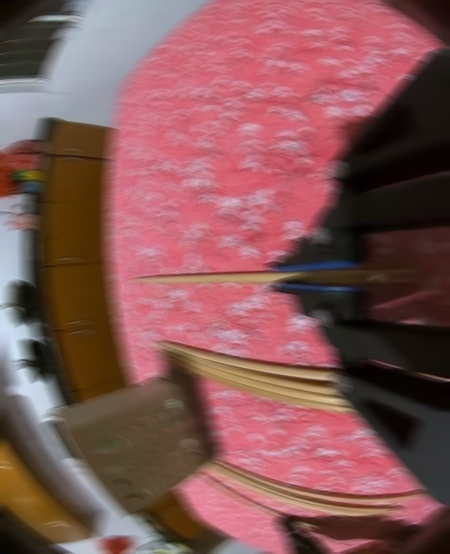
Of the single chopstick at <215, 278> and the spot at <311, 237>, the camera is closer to the spot at <311, 237>.
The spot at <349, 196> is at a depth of 7 centimetres.
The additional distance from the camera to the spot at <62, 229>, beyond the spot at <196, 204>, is 84 centimetres.
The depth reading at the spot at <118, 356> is 118 centimetres.
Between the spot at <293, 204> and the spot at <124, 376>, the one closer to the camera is the spot at <293, 204>.
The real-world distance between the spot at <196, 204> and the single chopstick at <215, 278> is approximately 7 centimetres.
